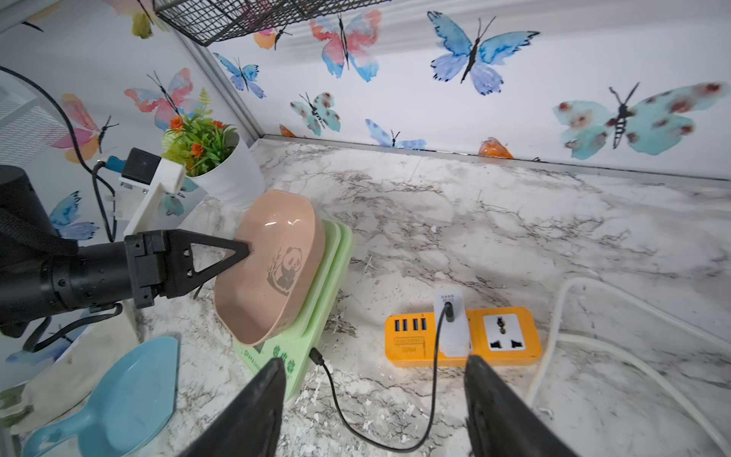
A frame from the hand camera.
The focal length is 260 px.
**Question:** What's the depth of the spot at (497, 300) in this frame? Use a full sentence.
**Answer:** From the viewpoint of this photo, the spot at (497, 300) is 314 millimeters away.

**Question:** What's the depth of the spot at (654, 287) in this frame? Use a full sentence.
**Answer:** From the viewpoint of this photo, the spot at (654, 287) is 273 millimeters away.

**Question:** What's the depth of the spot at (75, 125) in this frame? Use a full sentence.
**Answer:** From the viewpoint of this photo, the spot at (75, 125) is 494 millimeters away.

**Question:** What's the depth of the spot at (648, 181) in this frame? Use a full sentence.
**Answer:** From the viewpoint of this photo, the spot at (648, 181) is 339 millimeters away.

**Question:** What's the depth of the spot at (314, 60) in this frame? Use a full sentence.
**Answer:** From the viewpoint of this photo, the spot at (314, 60) is 495 millimeters away.

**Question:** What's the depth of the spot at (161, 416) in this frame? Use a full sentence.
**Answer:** From the viewpoint of this photo, the spot at (161, 416) is 359 millimeters away.

